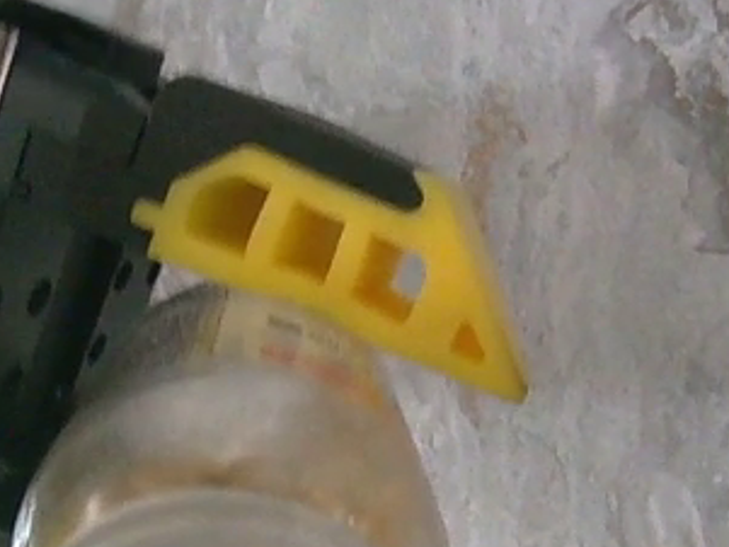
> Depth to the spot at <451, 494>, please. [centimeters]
I'd say 31.5 centimeters.
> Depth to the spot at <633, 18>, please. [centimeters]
I'd say 35.5 centimeters.
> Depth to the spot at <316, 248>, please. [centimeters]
I'd say 14.1 centimeters.
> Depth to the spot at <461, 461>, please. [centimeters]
I'd say 31.7 centimeters.
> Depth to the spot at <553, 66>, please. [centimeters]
I'd say 35.8 centimeters.
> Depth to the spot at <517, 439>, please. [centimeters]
I'd say 31.5 centimeters.
